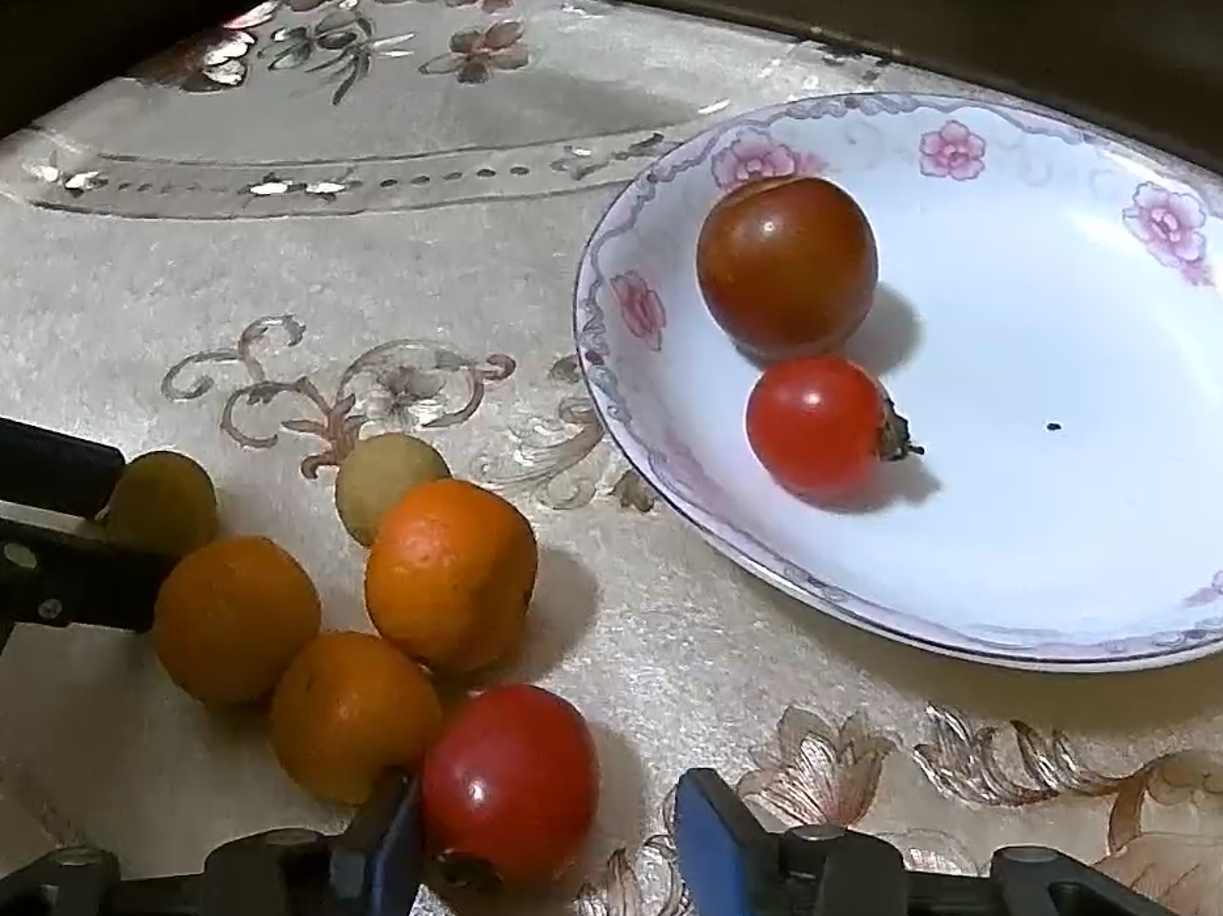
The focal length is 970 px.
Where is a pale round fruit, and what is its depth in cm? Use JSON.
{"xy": [393, 476], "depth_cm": 19.2}
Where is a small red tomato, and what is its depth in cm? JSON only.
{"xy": [819, 426], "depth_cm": 17.8}
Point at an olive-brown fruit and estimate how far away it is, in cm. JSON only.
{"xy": [164, 502], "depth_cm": 19.8}
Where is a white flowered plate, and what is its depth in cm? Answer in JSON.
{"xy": [1147, 371], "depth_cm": 20.1}
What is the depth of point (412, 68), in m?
0.33
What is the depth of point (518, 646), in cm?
18.9
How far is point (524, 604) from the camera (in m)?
0.18
